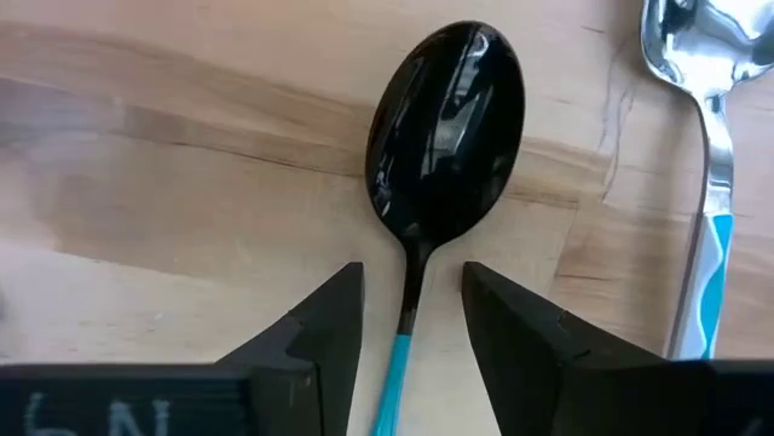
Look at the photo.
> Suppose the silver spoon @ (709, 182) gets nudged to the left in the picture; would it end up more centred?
yes
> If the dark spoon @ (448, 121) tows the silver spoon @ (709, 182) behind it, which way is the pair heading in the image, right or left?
left
